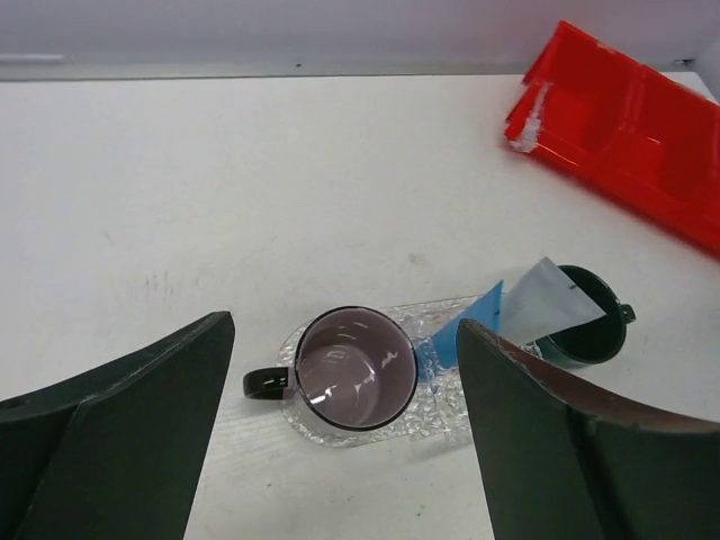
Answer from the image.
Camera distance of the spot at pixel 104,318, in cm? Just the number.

37.2

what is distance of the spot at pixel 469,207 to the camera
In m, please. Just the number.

0.510

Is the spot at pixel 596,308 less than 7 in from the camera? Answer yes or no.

No

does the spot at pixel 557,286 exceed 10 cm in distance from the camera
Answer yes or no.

Yes

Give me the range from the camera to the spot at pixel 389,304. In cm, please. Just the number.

43.7

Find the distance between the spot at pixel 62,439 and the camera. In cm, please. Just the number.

6.5

